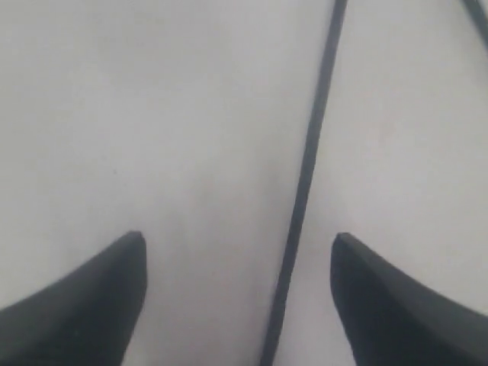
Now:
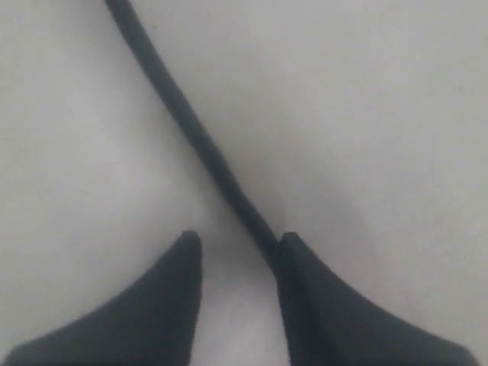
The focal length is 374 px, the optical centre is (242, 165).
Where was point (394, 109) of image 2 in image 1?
out of view
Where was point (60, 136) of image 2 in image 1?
[464, 176]
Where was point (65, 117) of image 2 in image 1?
[467, 165]
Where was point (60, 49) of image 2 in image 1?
[467, 126]
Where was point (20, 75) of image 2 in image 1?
[443, 139]
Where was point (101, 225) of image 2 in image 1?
[485, 234]
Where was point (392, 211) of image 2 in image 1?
out of view
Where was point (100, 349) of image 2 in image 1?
on the gripper
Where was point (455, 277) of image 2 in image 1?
out of view
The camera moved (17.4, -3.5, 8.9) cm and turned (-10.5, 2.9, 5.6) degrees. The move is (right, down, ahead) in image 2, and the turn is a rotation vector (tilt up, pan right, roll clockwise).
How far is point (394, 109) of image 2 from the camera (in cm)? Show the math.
Match in image 1: out of view, so can't triangulate
Depth by eye: about 13.8 cm
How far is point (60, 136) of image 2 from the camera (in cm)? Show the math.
Match in image 1: (464, 176)
Lens distortion: small
Corrected for the turn = (464, 176) rotated by (10.5, -2.9, -5.6) degrees = (439, 87)
Shift in x = 439 - 60 = 379 px
Pixels from centre = 439 - 242 = 197 px
Depth = (focal length * move right - pixels from centre * move ahead) / shift = (374 * 17.4 - 197 * 8.9) / 379 = (6507.6 - 1753.3) / 379 = 4754.3 / 379 = 12.5 cm
